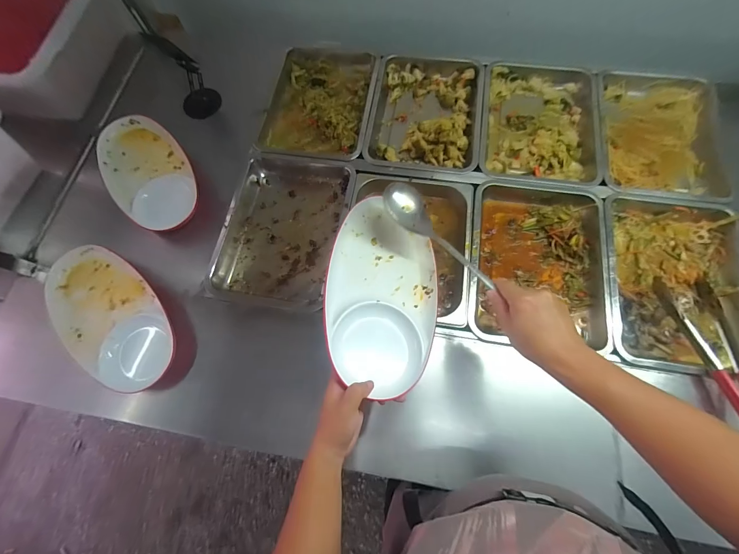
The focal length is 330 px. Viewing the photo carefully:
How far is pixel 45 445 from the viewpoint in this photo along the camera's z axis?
1292 mm

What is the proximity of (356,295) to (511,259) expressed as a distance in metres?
0.378

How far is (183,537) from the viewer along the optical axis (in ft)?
3.904

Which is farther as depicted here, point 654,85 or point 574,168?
point 654,85

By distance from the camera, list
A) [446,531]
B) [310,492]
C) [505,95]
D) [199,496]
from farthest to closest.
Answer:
[199,496], [505,95], [310,492], [446,531]

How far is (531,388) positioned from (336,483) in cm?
43.7

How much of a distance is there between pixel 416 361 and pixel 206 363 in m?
0.417

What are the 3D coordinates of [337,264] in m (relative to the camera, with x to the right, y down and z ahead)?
(-0.051, -0.020, 0.517)

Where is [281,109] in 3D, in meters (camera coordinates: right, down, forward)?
(-0.224, -0.428, 0.837)

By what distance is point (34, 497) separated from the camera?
125.1cm

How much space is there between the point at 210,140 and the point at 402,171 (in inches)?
19.36

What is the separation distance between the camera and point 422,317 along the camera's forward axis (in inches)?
20.63

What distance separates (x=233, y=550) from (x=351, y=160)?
1.380 metres

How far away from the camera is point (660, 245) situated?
68.4 centimetres

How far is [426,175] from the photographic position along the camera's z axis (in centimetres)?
72.6

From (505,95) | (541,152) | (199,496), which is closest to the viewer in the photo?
(541,152)

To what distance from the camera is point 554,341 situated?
380 mm

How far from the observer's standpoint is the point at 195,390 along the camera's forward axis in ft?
2.026

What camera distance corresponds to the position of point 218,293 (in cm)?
66.3

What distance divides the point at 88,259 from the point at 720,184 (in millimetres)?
1375

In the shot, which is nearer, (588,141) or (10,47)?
(588,141)

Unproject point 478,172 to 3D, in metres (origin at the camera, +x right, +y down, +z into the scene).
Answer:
(0.243, -0.233, 0.729)

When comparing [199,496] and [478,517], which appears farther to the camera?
[199,496]
